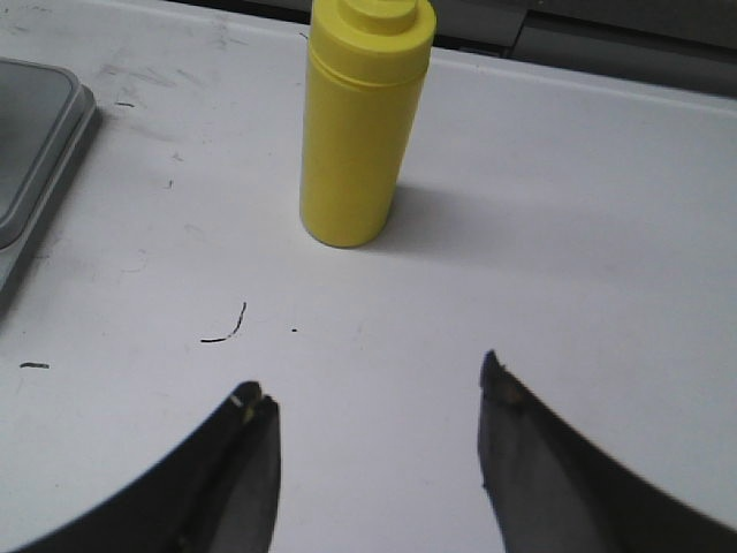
What is the depth gap between the gripper fingertips and the scale seen at (47, 110), along the approach direction only? No need to be exact. Don't use digits.
Answer:
Two hundred eighty-five millimetres.
Determine the vertical component, in the gripper camera image, of the scale seen at (47, 110)'s offset from the gripper's pointing line. No need to be exact. Don't use digits.
Answer:
Thirty-three millimetres up.
how much further does the gripper need to advance to be level with the bottle seen at (370, 45)
No need to be exact. Don't use digits.
Answer:
One hundred seventy-nine millimetres.
Tell me the sideways offset of the scale seen at (47, 110) relative to the end effector. No need to be exact. Don't use digits.
Answer:
Two hundred twelve millimetres left.
